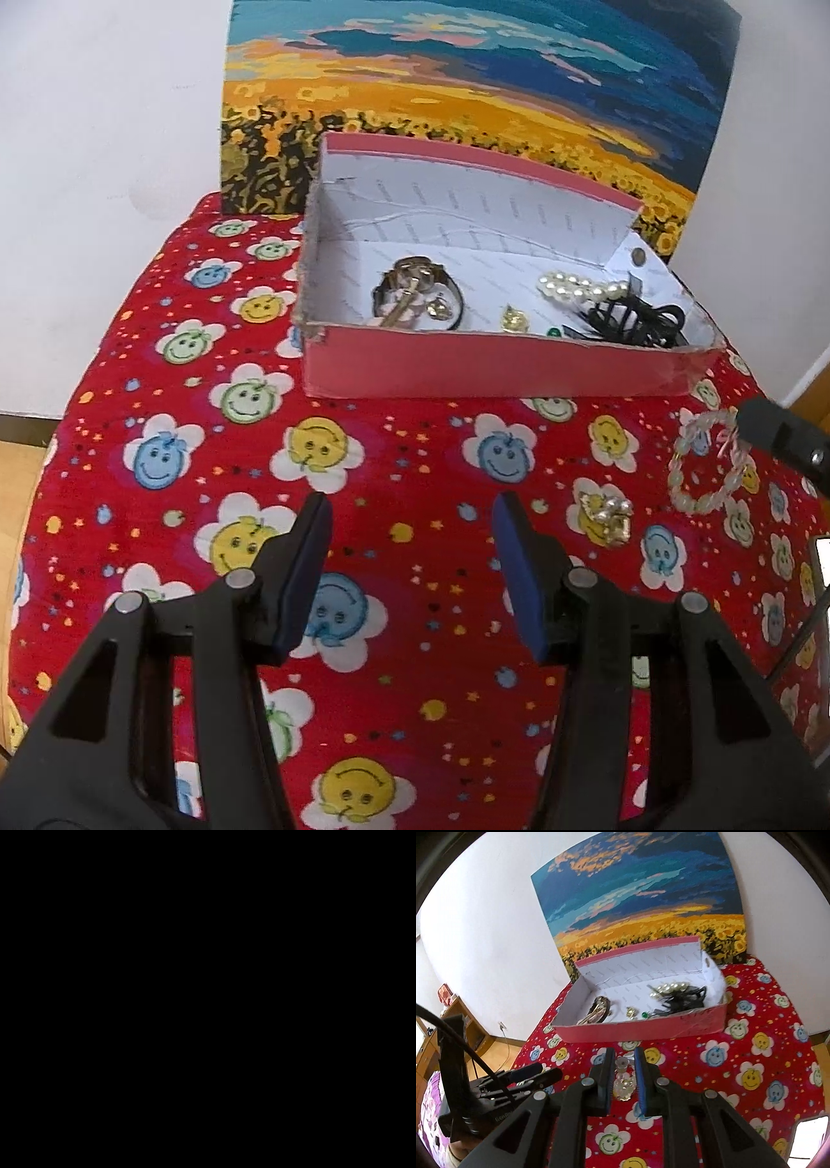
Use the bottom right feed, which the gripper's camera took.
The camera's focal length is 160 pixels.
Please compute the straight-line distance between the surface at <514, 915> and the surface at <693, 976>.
roughly 61.9 cm
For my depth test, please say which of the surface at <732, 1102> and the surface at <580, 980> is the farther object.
The surface at <580, 980>.
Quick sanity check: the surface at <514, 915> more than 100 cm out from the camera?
nope
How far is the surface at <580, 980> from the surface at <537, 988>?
Somewhere around 38.6 cm.
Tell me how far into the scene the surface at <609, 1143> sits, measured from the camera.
The camera is 13.3 cm from the surface at <609, 1143>.
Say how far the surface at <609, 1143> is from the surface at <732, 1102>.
Around 14.6 cm, point to point.
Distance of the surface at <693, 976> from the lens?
30.5 cm or so.
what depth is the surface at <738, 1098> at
About 12.3 cm from the camera.
